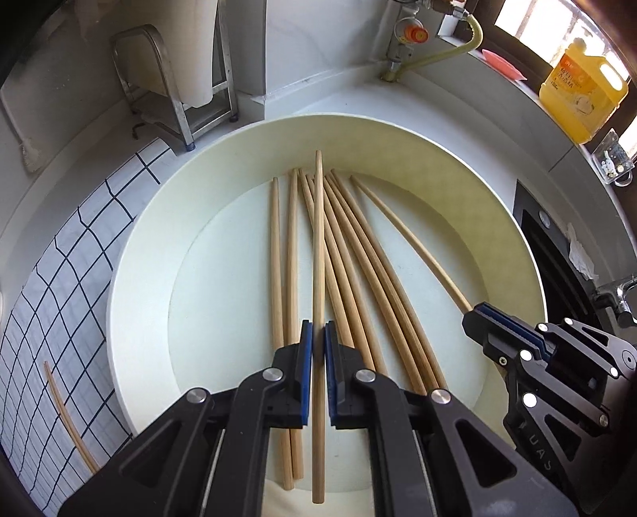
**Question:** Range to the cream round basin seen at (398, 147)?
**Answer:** The camera is 180 millimetres from the cream round basin seen at (398, 147).

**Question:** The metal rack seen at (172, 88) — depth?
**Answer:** It's about 155 millimetres away.

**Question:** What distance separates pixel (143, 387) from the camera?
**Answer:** Roughly 95 millimetres from the viewpoint.

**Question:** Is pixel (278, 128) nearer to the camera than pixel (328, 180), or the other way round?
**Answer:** Looks like pixel (278, 128).

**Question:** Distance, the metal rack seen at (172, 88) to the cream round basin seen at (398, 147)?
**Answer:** 220 millimetres

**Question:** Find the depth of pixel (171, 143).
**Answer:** The camera is 232 millimetres from pixel (171, 143).

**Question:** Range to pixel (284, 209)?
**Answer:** Roughly 186 millimetres.

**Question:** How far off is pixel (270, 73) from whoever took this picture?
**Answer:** Roughly 207 millimetres.

